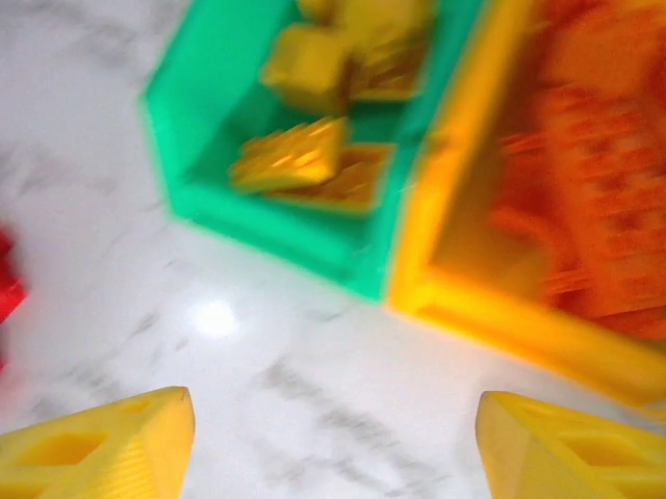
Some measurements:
Operator: camera-to-point (242, 221) minus camera-to-point (665, 320)?
A. 3 centimeters B. 5 centimeters
Robot: B
Operator: Which sits further from the lens, point (91, 78) or point (661, 239)?
A. point (91, 78) B. point (661, 239)
Robot: A
Operator: Give me the direct distance from point (242, 221) to point (91, 78).
A. 27 centimeters B. 19 centimeters
Robot: B
Operator: What's the camera's distance to point (59, 263)?
A. 26 centimeters B. 50 centimeters
Robot: A
Operator: Could you estimate how far point (193, 53) is from the camera?
A. 9 centimeters B. 18 centimeters
Robot: B
